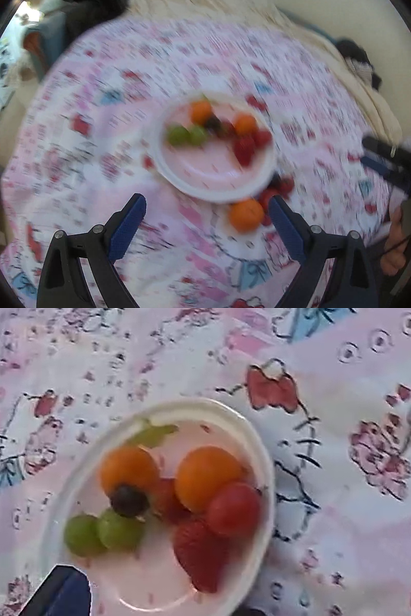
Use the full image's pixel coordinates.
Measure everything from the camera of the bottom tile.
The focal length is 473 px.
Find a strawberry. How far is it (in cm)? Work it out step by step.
Location: (200, 554)
Edge pixels: (176, 528), (223, 575)
Span in the image = √((223 − 176)² + (575 − 528)²) = 66 px
Real span ≈ 4.0 cm
Depth = focal length × real span / span in the image = 473 × 4.0 / 66 = 28.7 cm
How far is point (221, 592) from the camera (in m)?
0.270
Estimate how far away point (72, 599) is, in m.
0.099
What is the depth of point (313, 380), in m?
0.299
